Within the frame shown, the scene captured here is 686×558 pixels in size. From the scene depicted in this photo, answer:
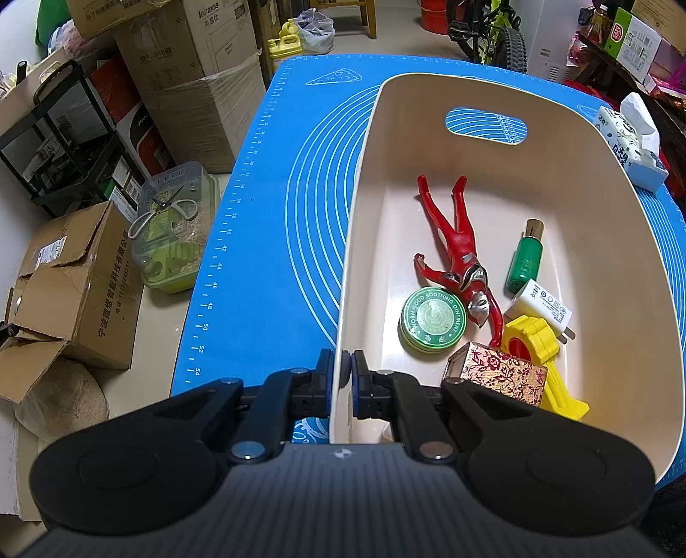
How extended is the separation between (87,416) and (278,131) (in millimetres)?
767

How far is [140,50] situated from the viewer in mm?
536

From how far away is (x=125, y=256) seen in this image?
27.29 inches

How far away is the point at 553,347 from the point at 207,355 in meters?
0.262

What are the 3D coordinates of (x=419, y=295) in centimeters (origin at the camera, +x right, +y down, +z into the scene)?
(5.3, 1.1, 22.8)

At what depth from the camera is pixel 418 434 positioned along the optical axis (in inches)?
2.54

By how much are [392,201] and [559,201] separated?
0.564ft

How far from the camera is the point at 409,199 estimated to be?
0.298m

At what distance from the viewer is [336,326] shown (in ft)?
0.813

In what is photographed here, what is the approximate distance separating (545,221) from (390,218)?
164mm

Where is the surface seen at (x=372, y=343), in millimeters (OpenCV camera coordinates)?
(20, 46, 230)

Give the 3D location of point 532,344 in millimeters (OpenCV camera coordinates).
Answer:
(126, 43, 186)

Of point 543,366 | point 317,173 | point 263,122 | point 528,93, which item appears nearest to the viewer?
point 543,366

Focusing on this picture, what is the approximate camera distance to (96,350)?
0.549 meters

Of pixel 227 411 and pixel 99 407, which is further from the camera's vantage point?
pixel 99 407

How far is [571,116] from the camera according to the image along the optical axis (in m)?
0.201

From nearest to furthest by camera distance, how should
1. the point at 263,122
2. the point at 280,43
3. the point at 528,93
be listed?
the point at 528,93
the point at 263,122
the point at 280,43

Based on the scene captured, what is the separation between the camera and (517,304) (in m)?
0.217

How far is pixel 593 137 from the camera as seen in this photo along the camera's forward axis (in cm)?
19.2

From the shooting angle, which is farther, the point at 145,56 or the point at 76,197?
the point at 76,197

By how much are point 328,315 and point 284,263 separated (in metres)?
0.062

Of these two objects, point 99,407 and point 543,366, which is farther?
point 99,407

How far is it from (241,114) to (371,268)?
876 millimetres
